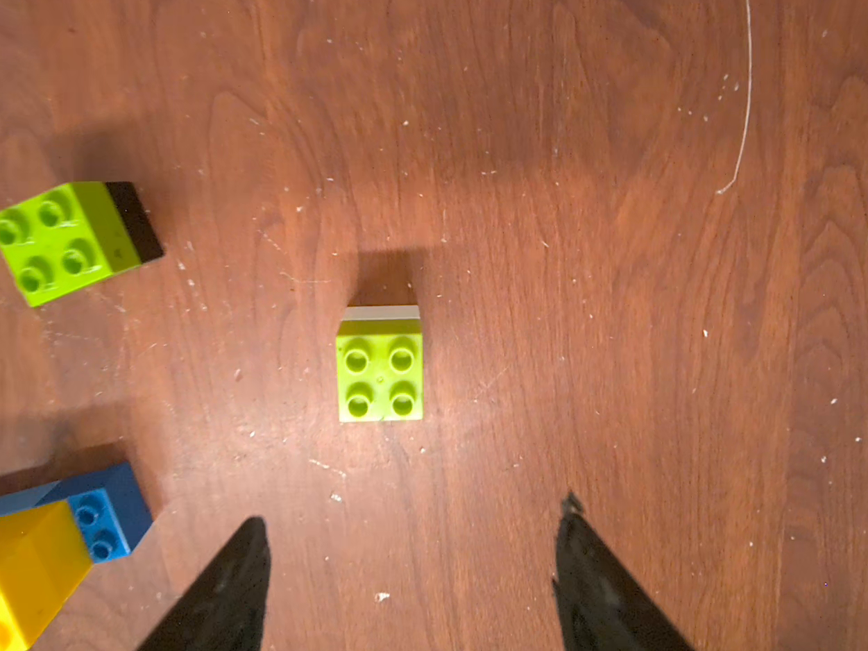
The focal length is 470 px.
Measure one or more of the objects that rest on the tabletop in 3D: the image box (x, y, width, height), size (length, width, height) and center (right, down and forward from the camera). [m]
- blue toy block: [38, 463, 115, 101], [0.045, 0.029, 0.025], [-0.159, 0.080, 0.231] m

